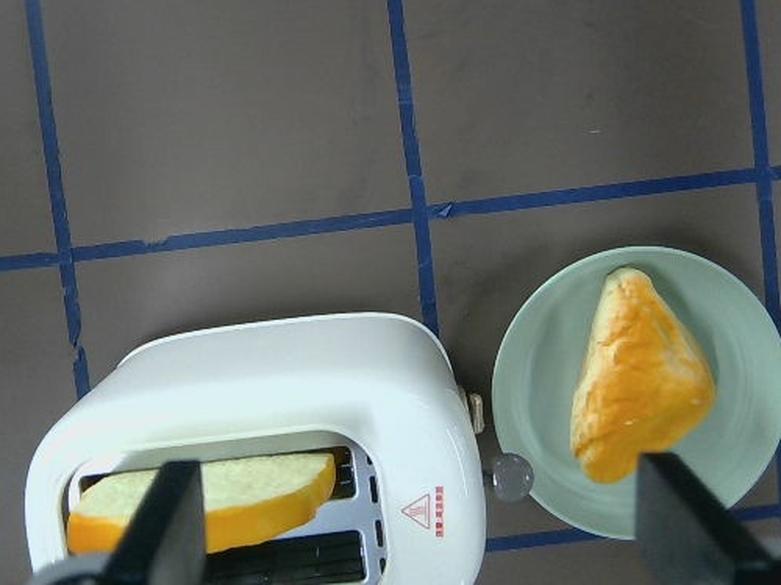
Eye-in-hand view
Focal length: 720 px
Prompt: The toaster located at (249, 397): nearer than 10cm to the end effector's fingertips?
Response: nope

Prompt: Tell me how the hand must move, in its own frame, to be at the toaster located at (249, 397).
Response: left by 6.7cm / down by 4.9cm / forward by 18.6cm

